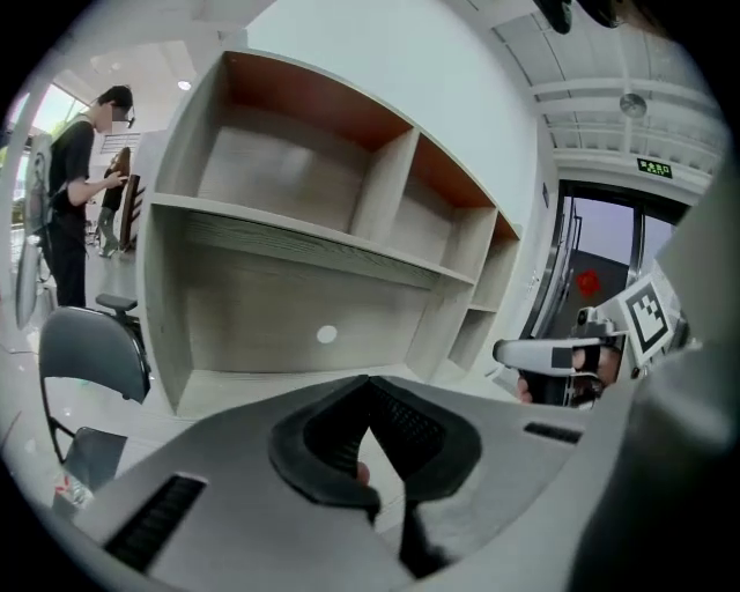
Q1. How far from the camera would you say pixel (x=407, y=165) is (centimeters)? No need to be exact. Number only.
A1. 23

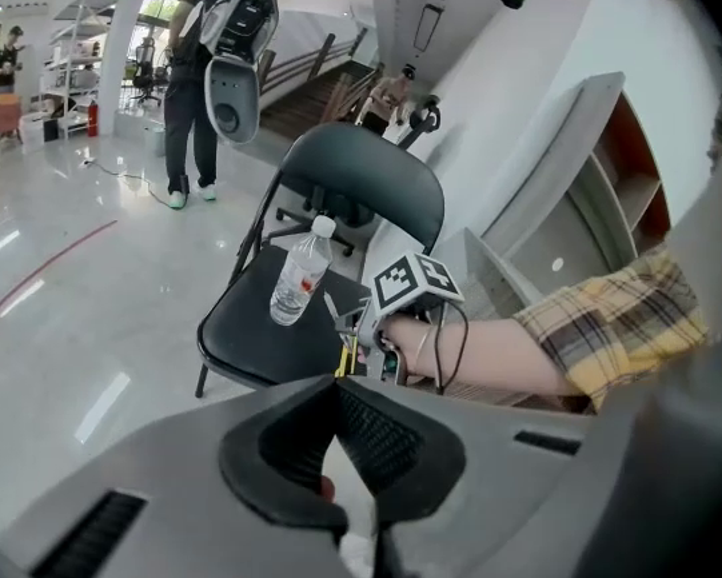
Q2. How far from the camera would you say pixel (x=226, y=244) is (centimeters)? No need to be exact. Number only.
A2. 101

